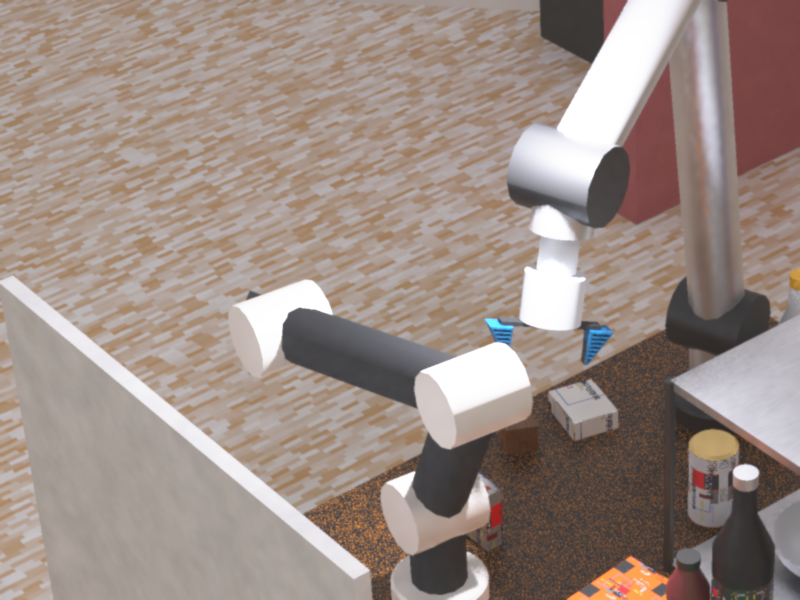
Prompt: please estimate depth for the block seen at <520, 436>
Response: Approx. 11.3 ft.

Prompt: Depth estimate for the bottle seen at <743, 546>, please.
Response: Approx. 9.7 ft.

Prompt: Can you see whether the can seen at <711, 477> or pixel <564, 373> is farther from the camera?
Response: Pixel <564, 373>.

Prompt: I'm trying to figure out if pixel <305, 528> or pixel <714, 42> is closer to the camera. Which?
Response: Pixel <305, 528>.

